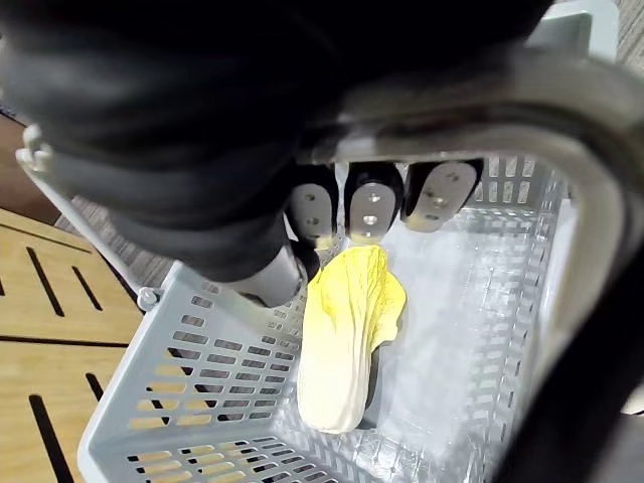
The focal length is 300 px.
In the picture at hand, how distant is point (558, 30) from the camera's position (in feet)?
0.56

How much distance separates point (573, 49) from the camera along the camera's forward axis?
168 millimetres

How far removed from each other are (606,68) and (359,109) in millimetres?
39

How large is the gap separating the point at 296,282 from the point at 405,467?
0.29 metres

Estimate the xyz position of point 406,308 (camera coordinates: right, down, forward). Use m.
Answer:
(0.102, 0.062, 0.338)

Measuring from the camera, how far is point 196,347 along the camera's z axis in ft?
0.88

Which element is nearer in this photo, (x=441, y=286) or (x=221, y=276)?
(x=221, y=276)

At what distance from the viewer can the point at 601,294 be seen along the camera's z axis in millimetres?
64

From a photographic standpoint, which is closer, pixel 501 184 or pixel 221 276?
pixel 221 276

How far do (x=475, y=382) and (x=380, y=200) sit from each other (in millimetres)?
271

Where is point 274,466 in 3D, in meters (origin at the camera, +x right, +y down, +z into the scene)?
(-0.038, 0.203, 0.288)

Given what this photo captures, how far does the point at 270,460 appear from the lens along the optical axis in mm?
294

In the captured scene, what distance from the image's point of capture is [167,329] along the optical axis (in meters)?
0.25

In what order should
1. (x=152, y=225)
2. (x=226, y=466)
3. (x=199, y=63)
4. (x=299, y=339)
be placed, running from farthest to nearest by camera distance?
(x=299, y=339)
(x=226, y=466)
(x=152, y=225)
(x=199, y=63)

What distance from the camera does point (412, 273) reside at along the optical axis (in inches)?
13.96

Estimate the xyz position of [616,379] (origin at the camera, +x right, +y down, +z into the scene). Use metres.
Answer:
(0.082, 0.034, 0.081)

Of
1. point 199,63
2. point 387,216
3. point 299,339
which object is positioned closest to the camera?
point 199,63

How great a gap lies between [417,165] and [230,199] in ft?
0.19

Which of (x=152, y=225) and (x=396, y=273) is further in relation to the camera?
(x=396, y=273)

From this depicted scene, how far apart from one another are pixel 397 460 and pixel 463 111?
33.4 centimetres

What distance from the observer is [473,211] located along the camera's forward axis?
0.34 meters

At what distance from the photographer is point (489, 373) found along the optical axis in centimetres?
28.4

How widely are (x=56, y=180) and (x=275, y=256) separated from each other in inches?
1.92
